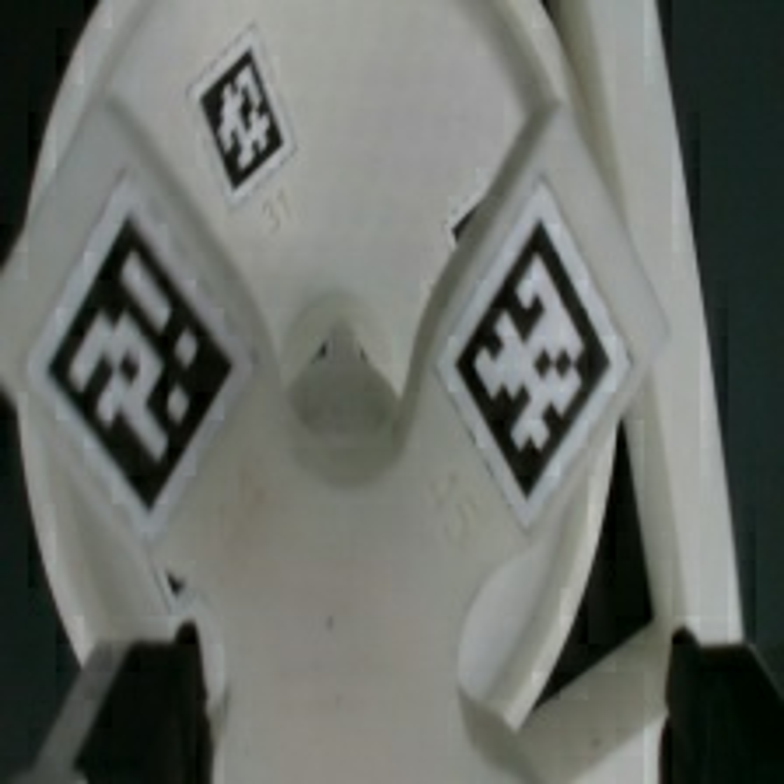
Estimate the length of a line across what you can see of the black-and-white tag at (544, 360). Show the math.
Real size ≈ 2.7 cm
Endpoints: (463, 312), (607, 399)
Apparent size = sqrt((607 - 463)^2 + (399 - 312)^2) = 168 px
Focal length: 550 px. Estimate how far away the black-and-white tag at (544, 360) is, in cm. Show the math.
Depth = focal length * real size / apparent size = 550 * 2.7 / 168 = 8.8 cm
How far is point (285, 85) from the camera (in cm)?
18.7
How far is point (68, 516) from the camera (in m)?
0.186
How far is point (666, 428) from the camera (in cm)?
19.6
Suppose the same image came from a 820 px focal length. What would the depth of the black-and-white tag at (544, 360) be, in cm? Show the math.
Depth = focal length * real size / apparent size = 820 * 2.7 / 168 = 13.2 cm
